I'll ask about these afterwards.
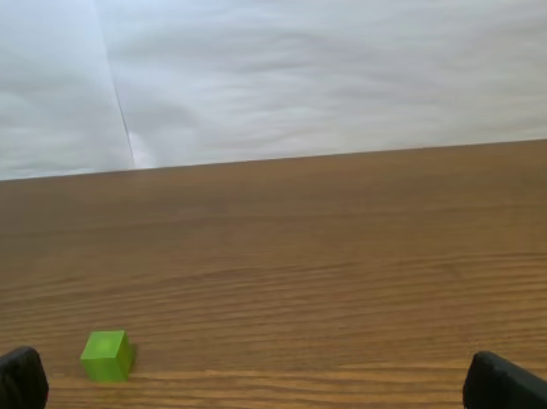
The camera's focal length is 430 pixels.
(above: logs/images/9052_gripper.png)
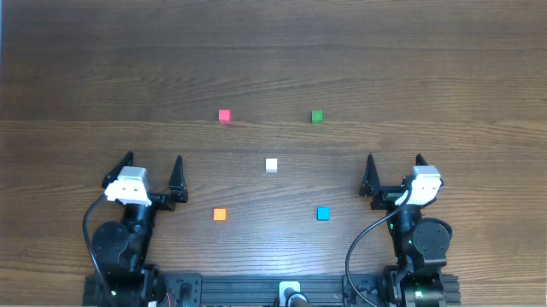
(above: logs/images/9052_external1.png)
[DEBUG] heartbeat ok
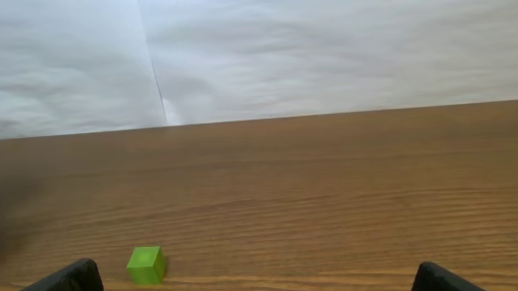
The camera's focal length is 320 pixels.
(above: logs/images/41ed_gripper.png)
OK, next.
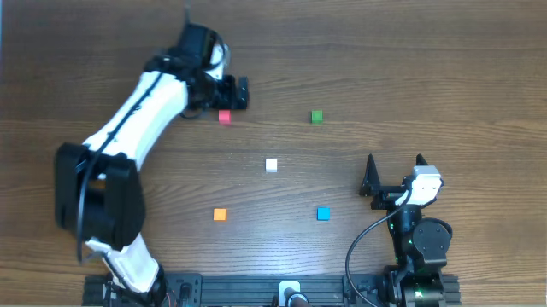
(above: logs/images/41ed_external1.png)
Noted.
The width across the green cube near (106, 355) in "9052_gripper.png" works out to 4 cm.
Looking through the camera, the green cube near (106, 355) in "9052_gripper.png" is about 30 cm away.
